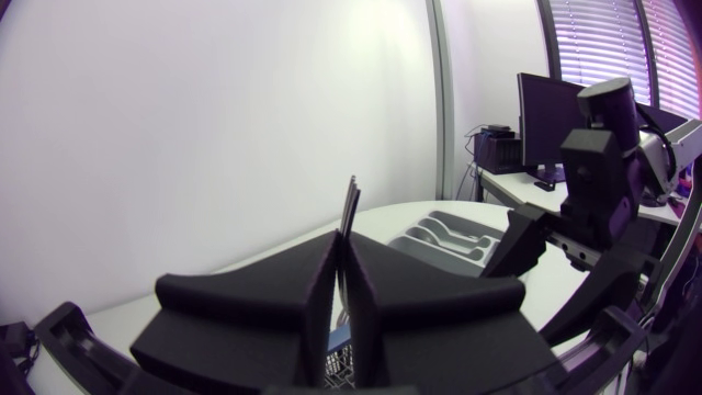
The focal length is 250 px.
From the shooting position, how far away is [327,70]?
0.78 metres

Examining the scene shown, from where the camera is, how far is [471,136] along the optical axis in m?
1.38

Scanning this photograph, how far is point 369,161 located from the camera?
98.2cm

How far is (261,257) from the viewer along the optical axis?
691 mm

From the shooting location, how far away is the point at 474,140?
1.32 m

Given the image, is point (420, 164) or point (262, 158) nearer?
point (262, 158)

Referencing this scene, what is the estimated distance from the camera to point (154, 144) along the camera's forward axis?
0.48 metres

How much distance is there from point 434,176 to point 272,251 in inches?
39.95

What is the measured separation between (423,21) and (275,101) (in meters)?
0.99

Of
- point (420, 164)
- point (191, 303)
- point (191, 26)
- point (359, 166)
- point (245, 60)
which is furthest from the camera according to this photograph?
point (420, 164)

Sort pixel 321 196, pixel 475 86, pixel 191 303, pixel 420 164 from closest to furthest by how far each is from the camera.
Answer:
pixel 191 303, pixel 321 196, pixel 420 164, pixel 475 86

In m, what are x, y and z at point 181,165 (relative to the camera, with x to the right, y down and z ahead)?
(-0.404, -0.036, 0.539)

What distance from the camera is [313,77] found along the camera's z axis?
0.75 metres

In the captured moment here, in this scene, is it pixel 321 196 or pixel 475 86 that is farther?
pixel 475 86

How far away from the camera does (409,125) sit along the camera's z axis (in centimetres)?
112.5

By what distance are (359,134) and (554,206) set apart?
2.881 feet

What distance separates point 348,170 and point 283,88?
0.38 meters

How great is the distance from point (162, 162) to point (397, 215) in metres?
0.77

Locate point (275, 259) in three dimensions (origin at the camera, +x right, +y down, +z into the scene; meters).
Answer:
(-0.019, 0.023, 0.067)

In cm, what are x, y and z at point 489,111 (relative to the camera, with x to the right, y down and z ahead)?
(124.0, -56.4, 175.1)

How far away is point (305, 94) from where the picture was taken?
749 mm

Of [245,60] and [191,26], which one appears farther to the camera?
[245,60]

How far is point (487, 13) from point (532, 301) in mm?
2167
